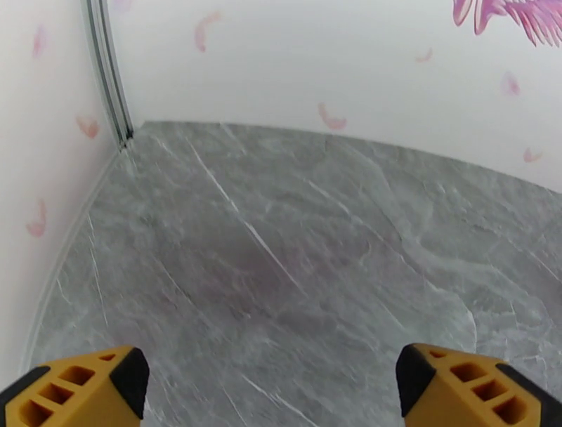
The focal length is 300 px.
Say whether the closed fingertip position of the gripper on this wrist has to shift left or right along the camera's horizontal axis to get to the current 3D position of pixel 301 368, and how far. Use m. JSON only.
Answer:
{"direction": "right", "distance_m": 0.025}

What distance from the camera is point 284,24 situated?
361 millimetres

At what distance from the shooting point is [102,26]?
329 mm

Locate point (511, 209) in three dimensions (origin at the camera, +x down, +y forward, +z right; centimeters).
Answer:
(-2.5, 43.4, 46.9)

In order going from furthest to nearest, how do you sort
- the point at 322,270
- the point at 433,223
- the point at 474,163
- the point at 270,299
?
the point at 474,163 → the point at 433,223 → the point at 322,270 → the point at 270,299

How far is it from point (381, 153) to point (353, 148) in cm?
5.2

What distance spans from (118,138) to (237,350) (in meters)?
0.458

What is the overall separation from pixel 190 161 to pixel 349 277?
29.4 centimetres

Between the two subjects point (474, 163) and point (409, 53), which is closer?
point (409, 53)

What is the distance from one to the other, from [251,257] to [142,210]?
173mm

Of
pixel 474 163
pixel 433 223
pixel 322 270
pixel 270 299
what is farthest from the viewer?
pixel 474 163

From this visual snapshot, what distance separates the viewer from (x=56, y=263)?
0.340 metres

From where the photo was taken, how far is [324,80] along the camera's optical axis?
42.9 centimetres

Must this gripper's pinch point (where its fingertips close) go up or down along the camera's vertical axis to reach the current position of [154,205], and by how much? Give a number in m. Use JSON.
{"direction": "up", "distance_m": 0.072}

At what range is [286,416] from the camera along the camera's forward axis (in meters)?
0.241

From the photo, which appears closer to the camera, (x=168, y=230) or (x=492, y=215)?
(x=168, y=230)

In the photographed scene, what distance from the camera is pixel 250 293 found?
0.322 meters

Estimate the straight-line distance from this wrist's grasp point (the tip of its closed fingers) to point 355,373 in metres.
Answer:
0.225

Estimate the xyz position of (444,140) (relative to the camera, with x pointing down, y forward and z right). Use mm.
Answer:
(-155, 478, 323)

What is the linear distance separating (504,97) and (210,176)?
54.8 centimetres

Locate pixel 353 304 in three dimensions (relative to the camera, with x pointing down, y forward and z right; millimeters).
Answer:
(94, 320, 89)

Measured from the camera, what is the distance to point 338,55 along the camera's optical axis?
39.1cm

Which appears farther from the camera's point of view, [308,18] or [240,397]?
[308,18]

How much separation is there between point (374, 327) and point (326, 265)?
9.6cm

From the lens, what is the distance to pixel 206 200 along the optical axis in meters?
0.401

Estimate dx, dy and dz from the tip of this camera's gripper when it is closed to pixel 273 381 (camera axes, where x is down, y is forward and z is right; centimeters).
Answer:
(11.1, 17.4, -0.4)

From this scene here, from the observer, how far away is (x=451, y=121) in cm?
44.1
